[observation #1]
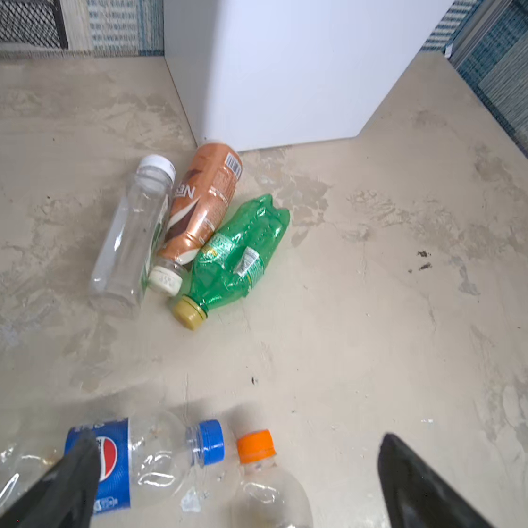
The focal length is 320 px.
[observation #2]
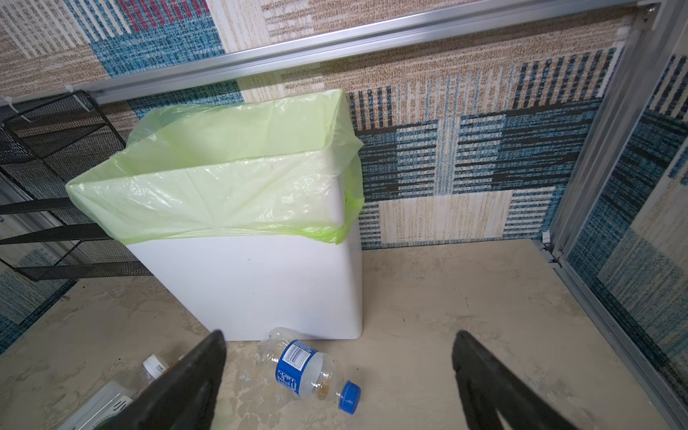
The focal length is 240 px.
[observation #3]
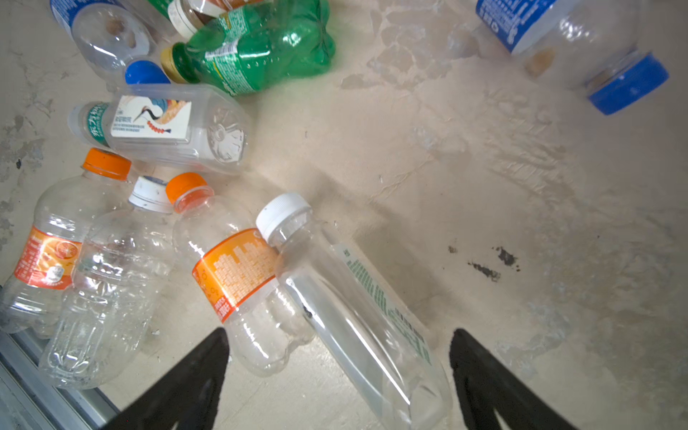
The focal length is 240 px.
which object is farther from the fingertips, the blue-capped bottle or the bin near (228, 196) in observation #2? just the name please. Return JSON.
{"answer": "blue-capped bottle"}
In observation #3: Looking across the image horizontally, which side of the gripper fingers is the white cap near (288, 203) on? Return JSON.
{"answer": "left"}
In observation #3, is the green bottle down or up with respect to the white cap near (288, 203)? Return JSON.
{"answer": "up"}
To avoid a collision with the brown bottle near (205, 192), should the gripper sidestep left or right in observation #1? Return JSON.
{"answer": "right"}
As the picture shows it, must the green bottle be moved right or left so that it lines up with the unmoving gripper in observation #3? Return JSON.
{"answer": "right"}
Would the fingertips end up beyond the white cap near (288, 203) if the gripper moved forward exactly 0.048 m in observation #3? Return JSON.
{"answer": false}
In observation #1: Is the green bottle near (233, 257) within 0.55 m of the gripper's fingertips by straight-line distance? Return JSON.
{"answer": true}
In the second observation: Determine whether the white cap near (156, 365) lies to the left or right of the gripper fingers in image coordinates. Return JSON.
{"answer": "left"}
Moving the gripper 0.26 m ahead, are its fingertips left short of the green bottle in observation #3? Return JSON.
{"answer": false}
